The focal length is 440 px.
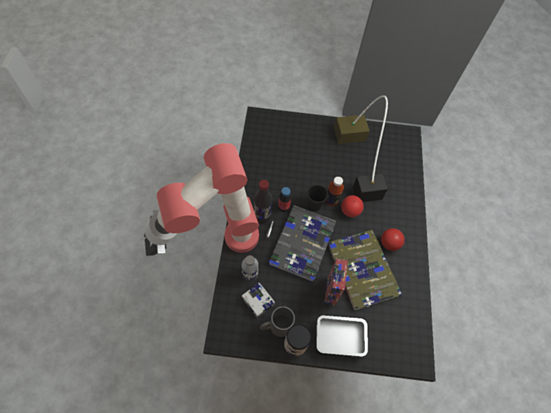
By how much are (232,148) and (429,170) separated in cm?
173.6

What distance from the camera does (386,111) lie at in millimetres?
1534

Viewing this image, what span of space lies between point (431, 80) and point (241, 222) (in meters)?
1.573

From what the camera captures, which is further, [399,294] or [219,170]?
[399,294]

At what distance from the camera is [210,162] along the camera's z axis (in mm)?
1116

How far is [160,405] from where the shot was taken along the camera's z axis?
1906mm

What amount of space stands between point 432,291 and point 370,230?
2.805 feet

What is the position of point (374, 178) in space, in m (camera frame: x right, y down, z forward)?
(0.359, -0.101, 1.601)

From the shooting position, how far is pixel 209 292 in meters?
2.149

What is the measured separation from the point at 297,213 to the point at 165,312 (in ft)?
3.034

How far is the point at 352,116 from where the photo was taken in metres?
1.748

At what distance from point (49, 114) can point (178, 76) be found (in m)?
0.801

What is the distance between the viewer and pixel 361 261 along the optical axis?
4.954 ft

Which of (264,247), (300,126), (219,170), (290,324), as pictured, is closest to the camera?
(219,170)

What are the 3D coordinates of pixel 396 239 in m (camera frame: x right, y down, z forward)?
(0.412, 0.114, 1.502)

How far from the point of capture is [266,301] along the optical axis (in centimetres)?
142.3

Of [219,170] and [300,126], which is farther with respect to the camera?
[300,126]

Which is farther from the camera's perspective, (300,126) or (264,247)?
(300,126)

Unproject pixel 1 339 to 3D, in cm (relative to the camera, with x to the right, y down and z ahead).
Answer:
(-124.4, 60.2, 200.2)

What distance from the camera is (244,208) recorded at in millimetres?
1308

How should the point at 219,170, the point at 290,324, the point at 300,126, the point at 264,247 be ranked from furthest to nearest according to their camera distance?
1. the point at 300,126
2. the point at 264,247
3. the point at 290,324
4. the point at 219,170

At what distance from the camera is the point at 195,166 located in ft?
8.151

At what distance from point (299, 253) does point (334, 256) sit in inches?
4.68
